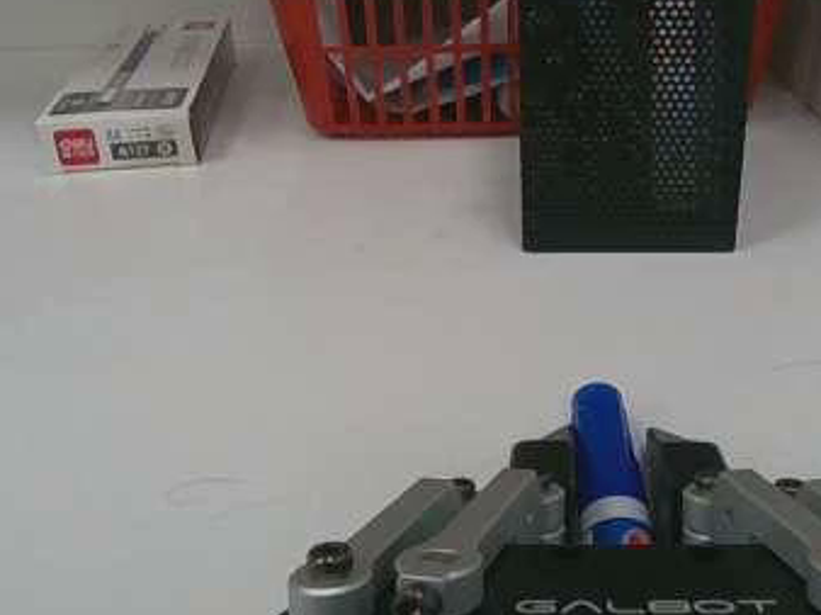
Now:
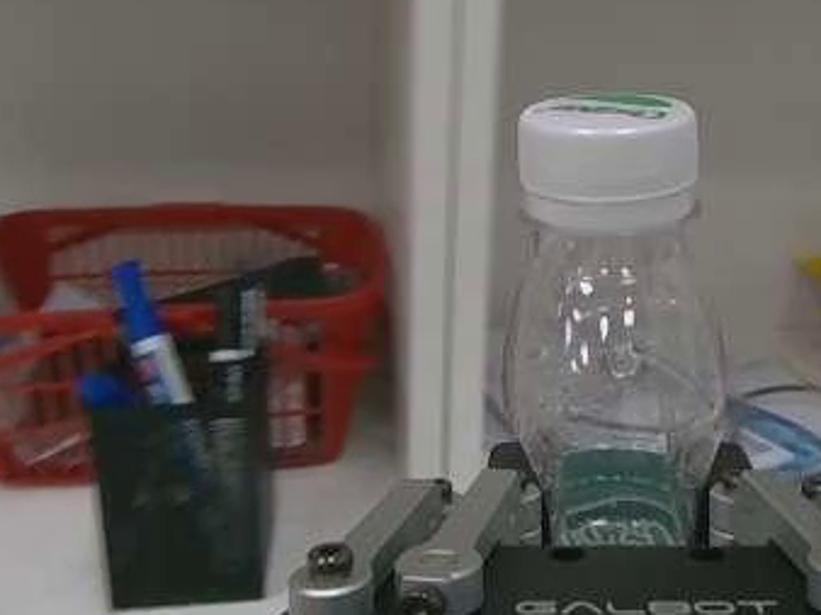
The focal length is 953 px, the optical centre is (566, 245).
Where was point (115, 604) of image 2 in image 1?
[528, 244]
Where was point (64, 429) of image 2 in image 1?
[416, 50]
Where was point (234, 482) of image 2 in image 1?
[716, 57]
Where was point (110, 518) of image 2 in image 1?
[533, 112]
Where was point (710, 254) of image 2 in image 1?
out of view
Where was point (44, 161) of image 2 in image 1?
out of view
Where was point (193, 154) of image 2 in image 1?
out of view
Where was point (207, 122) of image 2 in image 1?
out of view
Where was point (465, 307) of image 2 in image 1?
out of view
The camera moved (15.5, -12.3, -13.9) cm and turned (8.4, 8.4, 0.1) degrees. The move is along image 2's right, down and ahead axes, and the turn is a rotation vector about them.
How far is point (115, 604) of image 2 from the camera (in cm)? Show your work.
Match in image 1: (528, 244)
Lens distortion: small
Without the rotation = (528, 244) rotated by (-8.4, -8.4, -0.1) degrees = (385, 386)
Parallax in x = 385 - 115 = 270 px
Pixels from centre = 385 - 566 = -181 px
Depth = (focal length * move right - pixels from centre * move ahead) / parallax = (953 * 15.5 - (-181) * (-13.9)) / 270 = (14771.5 - 2515.9) / 270 = 12255.6 / 270 = 45.4 cm
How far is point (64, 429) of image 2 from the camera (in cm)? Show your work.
Match in image 1: (416, 50)
Lens distortion: small
Without the rotation = (416, 50) rotated by (-8.4, -8.4, -0.1) degrees = (272, 189)
Parallax in y = 189 - 429 = -240 px
Pixels from centre = 189 - 245 = -56 px
Depth = (focal length * move down - pixels from centre * move ahead) / parallax = (953 * (-12.3) - (-56) * (-13.9)) / (-240) = (-11721.9 - 778.4) / (-240) = -12500.3 / (-240) = 52.1 cm
